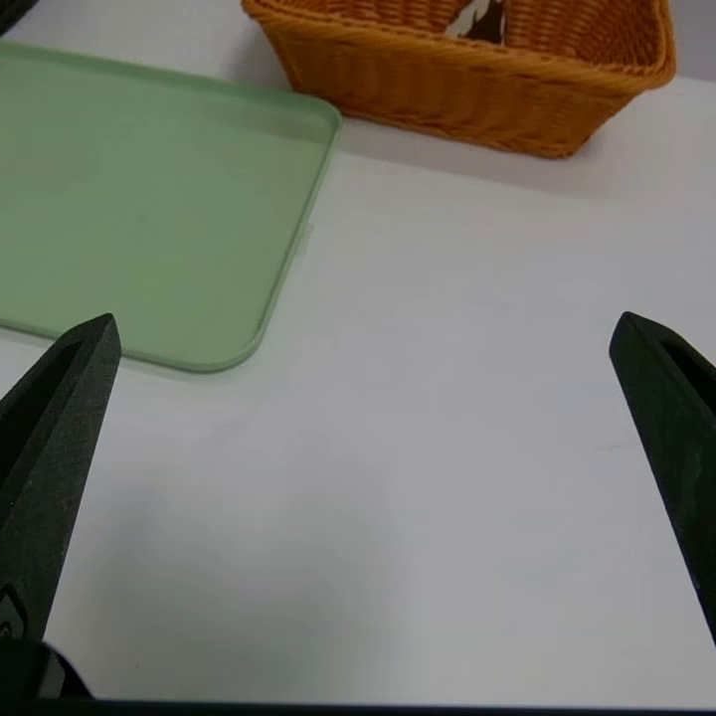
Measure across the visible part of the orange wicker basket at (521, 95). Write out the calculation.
Physical size ≈ 25.9 cm
Edge pixels: (288, 78), (671, 78)
Apparent size = 671 - 288 = 383 px
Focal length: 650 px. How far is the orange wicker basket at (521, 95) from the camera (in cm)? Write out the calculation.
Depth = focal length × physical size / apparent size = 650 × 25.9 / 383 = 44.0 cm
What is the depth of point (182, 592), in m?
0.28
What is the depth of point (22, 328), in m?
0.36
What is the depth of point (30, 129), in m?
0.47
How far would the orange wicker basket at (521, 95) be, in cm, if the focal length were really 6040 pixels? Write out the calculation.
Depth = focal length × physical size / apparent size = 6040 × 25.9 / 383 = 408.4 cm
